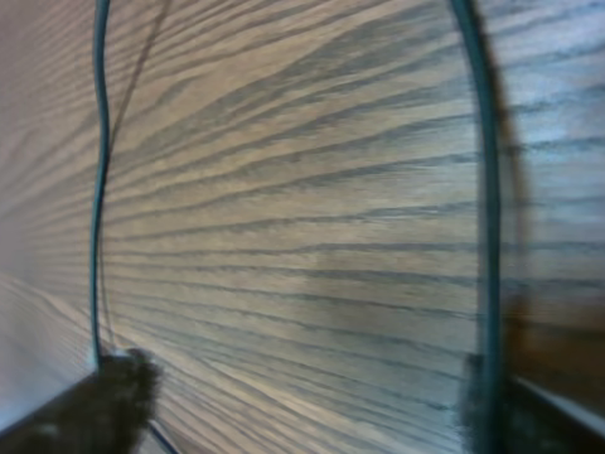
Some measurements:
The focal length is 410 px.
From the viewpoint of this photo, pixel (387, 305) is 5 inches away.
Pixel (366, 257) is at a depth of 5 inches.
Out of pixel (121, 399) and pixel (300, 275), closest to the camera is pixel (121, 399).
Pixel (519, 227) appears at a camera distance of 4 inches.
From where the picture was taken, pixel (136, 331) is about 9 inches away.
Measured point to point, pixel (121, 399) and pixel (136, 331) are 7 inches apart.
